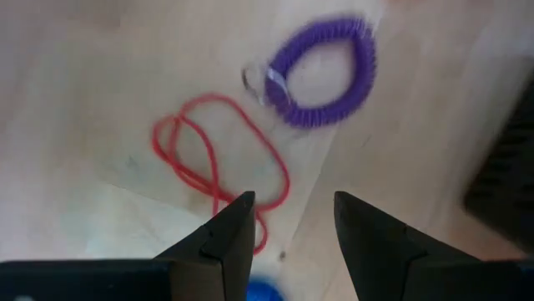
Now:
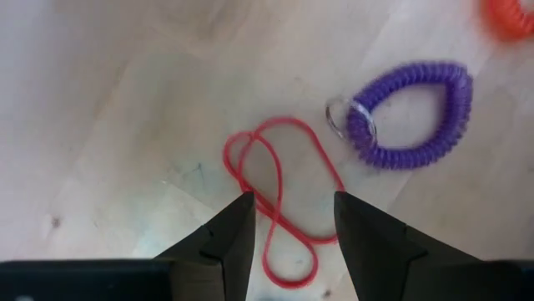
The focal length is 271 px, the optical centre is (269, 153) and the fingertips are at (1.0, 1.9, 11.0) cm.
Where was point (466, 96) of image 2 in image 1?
[370, 47]
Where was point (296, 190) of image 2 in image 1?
[231, 164]
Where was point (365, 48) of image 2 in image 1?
[270, 14]
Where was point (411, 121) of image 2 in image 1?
[327, 78]
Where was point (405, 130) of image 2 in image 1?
[323, 88]
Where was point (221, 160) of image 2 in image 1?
[152, 148]
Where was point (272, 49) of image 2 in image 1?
[180, 28]
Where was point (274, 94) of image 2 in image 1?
[191, 72]
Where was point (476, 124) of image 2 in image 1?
[384, 72]
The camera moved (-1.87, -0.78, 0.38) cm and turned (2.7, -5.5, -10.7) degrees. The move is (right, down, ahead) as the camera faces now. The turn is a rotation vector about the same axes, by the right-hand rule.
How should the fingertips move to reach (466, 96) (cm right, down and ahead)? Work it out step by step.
Same point in image 1: (370, 47)
Lens distortion: small
Corrected for the turn = (370, 47) rotated by (-2.7, 5.5, 10.7) degrees = (416, 81)
Parallax in x = 416 - 466 = -50 px
Pixels from centre = 416 - 269 = 147 px
Depth = (focal length * move right - pixels from centre * move ahead) / parallax = (271 * (-1.87) - 147 * 0.38) / (-50) = (-506.77 - 55.86) / (-50) = -562.63 / (-50) = 11.3 cm
Right of the camera ≈ 8.4 cm
Down from the camera ≈ -2.4 cm
Offset = (right, down, depth) - fingertips = (8.4, -2.4, 11.3) - (1.0, 1.9, 11.0) = (7.4, -4.3, 0.3) cm
Would the fingertips close on that exact spot? no
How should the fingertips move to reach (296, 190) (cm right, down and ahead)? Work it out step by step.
Same point in image 1: (231, 164)
Lens distortion: small
Corrected for the turn = (231, 164) rotated by (-2.7, 5.5, 10.7) degrees = (254, 172)
Parallax in x = 254 - 296 = -42 px
Pixels from centre = 254 - 269 = -15 px
Depth = (focal length * move right - pixels from centre * move ahead) / parallax = (271 * (-1.87) - (-15) * 0.38) / (-42) = (-506.77 - (-5.7)) / (-42) = -501.07 / (-42) = 11.9 cm
Right of the camera = (x - centre x) * depth / focal length = (296 - 269) * 11.9 / 271 = 1.2 cm
Down from the camera = (y - centre y) * depth / focal length = (190 - 153) * 11.9 / 271 = 1.6 cm
Offset = (right, down, depth) - fingertips = (1.2, 1.6, 11.9) - (1.0, 1.9, 11.0) = (0.2, -0.3, 0.9) cm
Would the fingertips close on that exact spot? maybe
